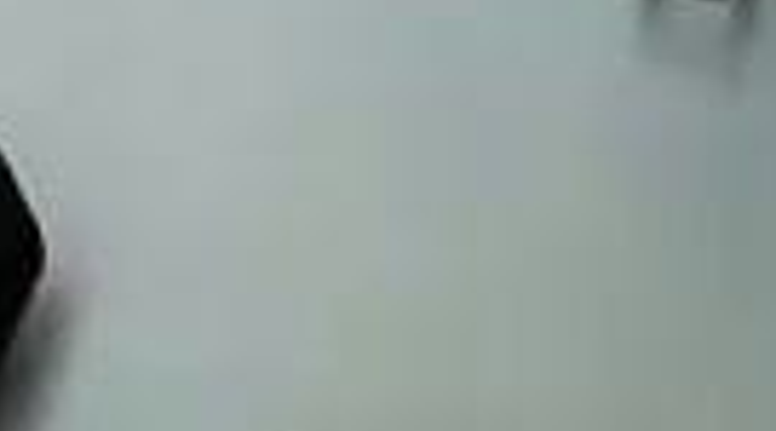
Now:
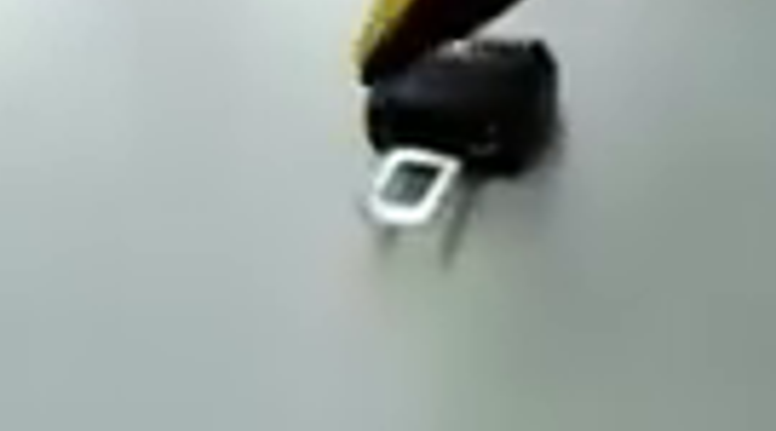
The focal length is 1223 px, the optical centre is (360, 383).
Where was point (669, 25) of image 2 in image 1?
out of view
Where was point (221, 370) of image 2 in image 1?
out of view
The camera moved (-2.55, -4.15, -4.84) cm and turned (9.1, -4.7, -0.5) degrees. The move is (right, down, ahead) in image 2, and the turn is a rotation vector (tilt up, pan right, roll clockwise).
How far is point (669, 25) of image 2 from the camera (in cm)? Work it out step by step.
In image 1: out of view, so can't triangulate
Estimated depth ≈ 40.5 cm
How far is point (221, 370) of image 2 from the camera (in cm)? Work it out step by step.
In image 1: out of view, so can't triangulate
Estimated depth ≈ 30.1 cm
